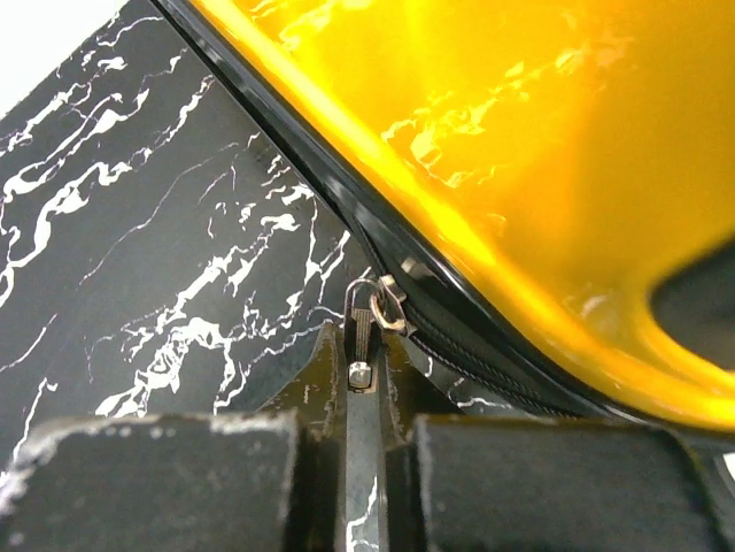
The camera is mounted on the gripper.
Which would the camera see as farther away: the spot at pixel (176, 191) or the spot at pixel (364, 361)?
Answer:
The spot at pixel (176, 191).
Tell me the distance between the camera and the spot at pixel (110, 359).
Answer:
0.261 m.
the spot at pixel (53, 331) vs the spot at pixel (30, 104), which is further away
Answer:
The spot at pixel (30, 104).
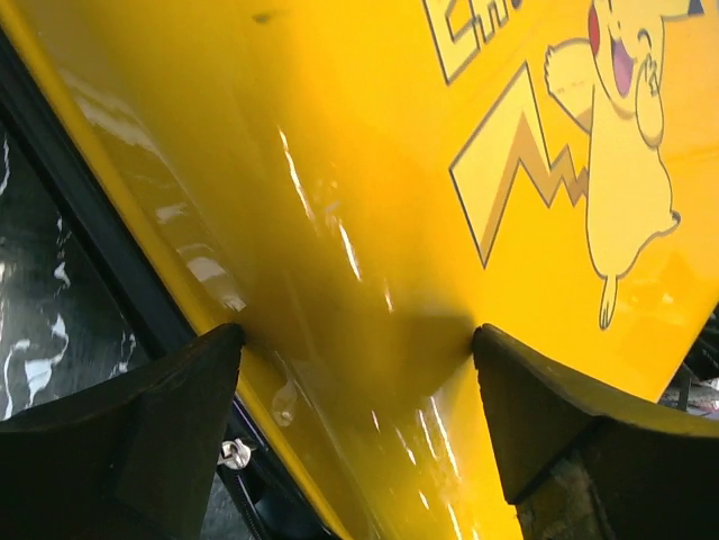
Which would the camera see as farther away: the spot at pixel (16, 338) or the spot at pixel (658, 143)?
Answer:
The spot at pixel (16, 338).
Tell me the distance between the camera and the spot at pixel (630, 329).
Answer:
0.220 m.
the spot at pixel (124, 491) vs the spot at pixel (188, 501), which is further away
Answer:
The spot at pixel (188, 501).
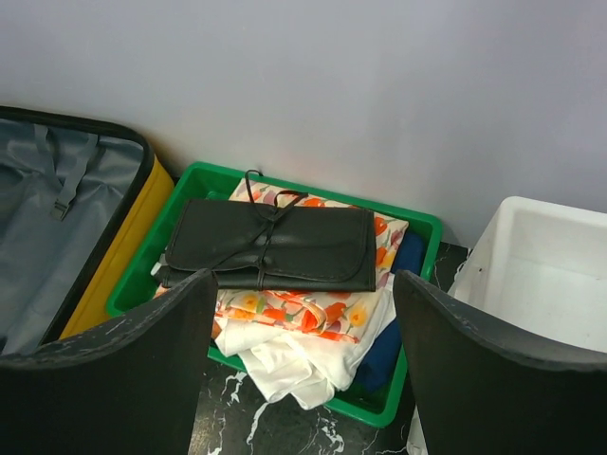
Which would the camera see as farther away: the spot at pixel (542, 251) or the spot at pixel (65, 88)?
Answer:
The spot at pixel (65, 88).
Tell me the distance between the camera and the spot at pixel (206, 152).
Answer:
0.523 m.
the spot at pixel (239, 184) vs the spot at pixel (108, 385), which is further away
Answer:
The spot at pixel (239, 184).
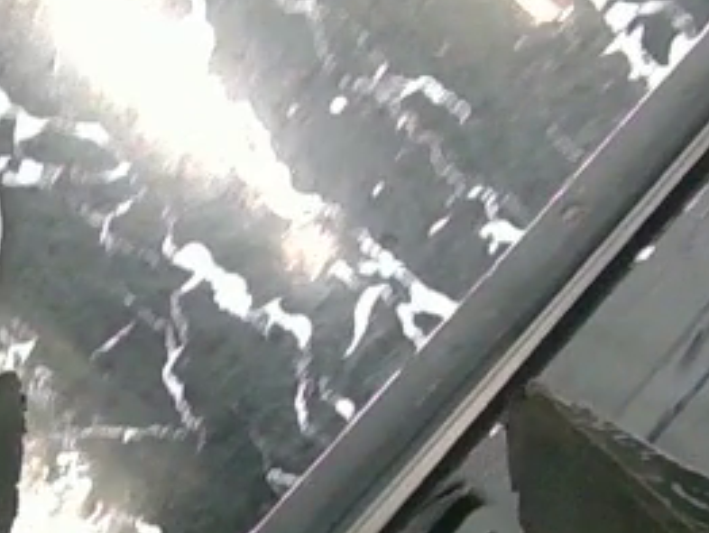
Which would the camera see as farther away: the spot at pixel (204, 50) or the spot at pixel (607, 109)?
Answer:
The spot at pixel (607, 109).
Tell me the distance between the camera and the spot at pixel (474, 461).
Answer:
0.373 m.
